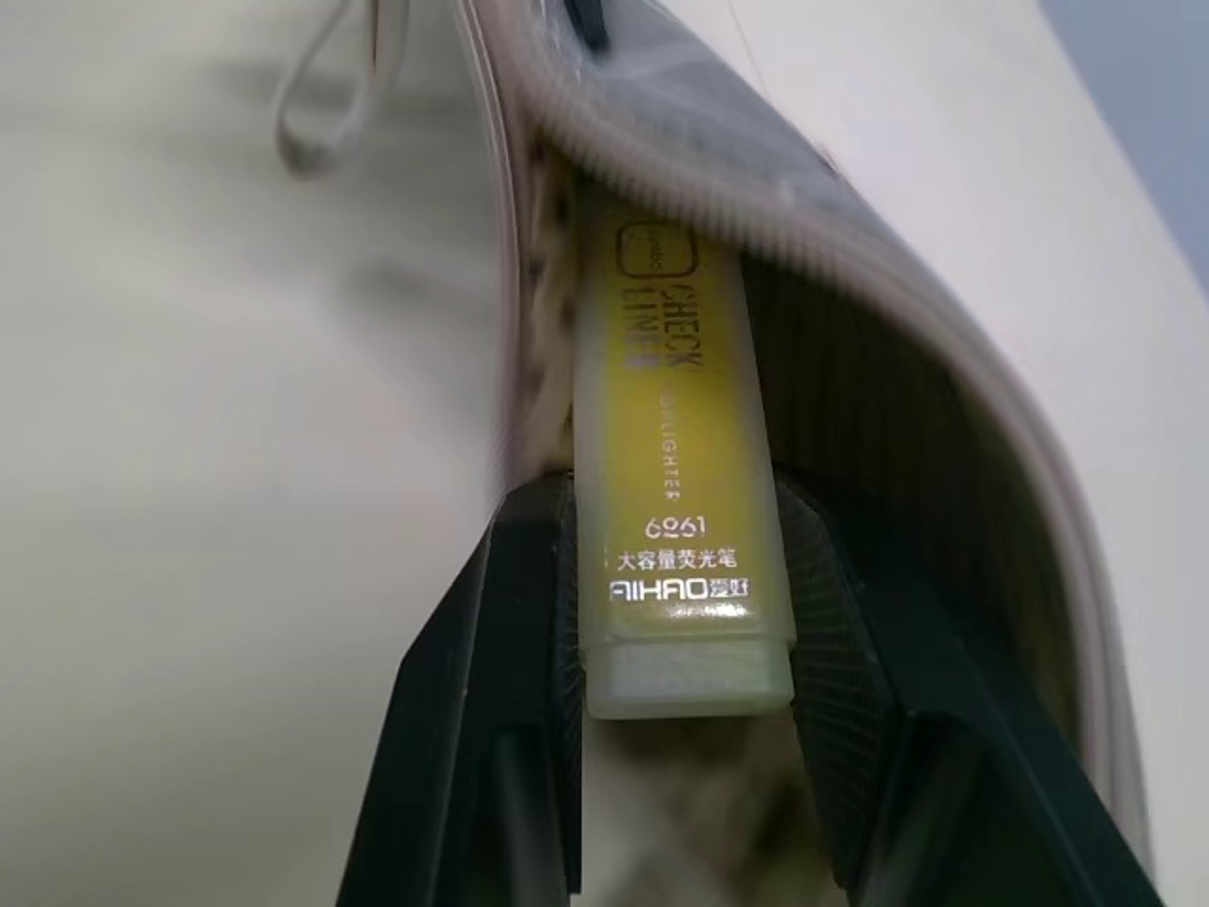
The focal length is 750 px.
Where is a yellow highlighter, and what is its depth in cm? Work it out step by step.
Location: (671, 435)
Edge pixels: (575, 460), (770, 453)
Size in the image = √((770 − 575)² + (460 − 453)²) = 195 px
Real size ≈ 2.3 cm
Distance = focal length × real size / size in the image = 750 × 2.3 / 195 = 8.8 cm
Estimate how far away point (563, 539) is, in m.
0.081
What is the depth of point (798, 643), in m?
0.078
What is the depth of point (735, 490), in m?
0.086
